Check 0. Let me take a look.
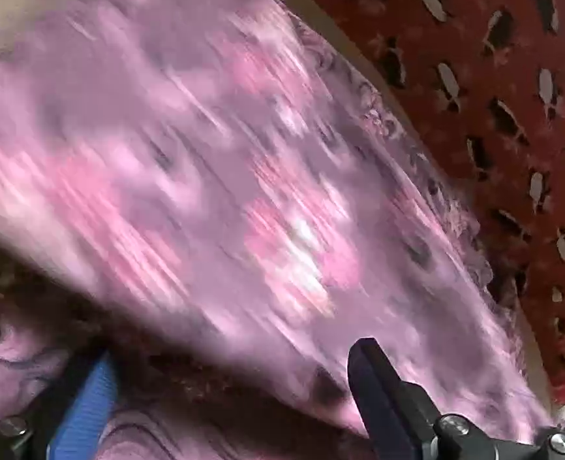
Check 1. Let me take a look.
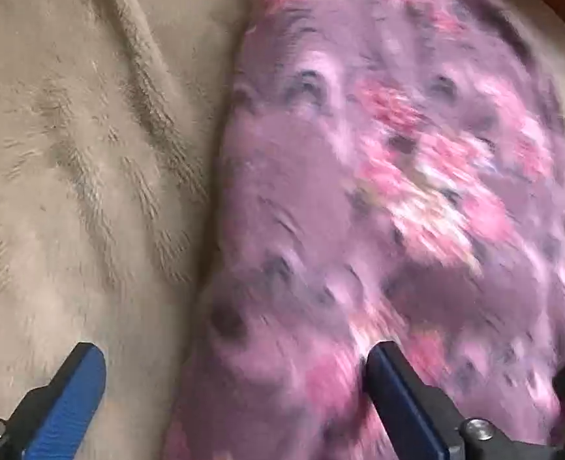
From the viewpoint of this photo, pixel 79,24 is 0.13 meters away.
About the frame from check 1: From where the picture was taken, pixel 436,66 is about 0.15 meters away.
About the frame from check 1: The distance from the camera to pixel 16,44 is 0.12 meters.
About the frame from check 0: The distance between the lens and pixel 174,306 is 0.09 meters.
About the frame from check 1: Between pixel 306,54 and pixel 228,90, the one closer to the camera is pixel 306,54.
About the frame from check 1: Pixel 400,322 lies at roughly 0.12 meters from the camera.
